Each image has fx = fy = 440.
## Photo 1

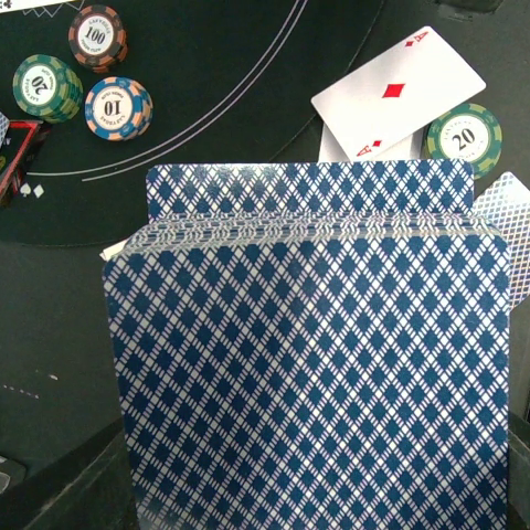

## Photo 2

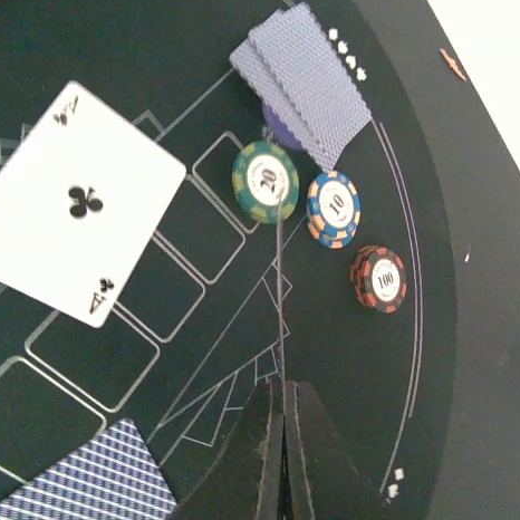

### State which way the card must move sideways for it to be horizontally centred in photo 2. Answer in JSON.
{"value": "right"}

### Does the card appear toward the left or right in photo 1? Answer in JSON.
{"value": "right"}

